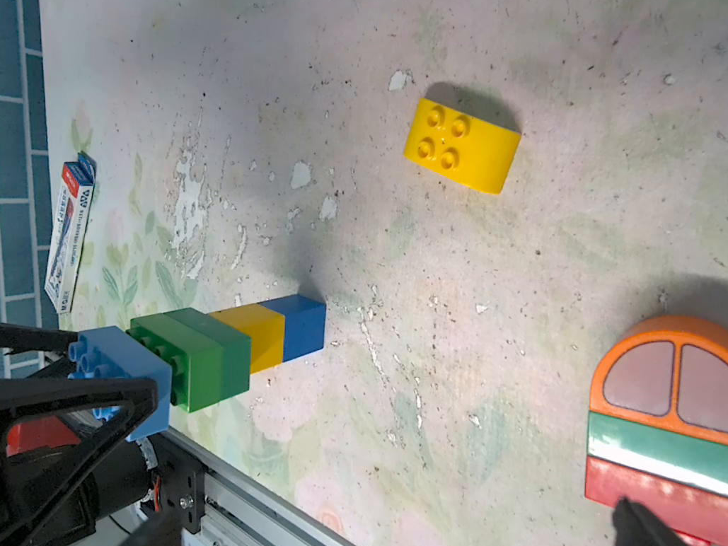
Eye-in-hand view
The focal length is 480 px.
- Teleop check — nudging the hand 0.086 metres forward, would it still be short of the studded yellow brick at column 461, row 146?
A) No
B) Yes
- B
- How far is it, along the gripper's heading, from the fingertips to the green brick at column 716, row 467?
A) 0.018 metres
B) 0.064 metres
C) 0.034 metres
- B
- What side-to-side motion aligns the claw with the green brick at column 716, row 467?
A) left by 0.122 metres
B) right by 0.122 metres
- B
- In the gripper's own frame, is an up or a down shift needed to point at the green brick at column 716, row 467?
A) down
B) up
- A
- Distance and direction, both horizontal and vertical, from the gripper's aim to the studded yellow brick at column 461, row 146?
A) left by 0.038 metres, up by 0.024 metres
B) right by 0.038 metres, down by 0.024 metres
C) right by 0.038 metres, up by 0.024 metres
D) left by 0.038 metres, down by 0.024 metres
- C
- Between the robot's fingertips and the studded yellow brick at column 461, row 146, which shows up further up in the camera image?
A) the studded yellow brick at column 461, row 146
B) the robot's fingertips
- A
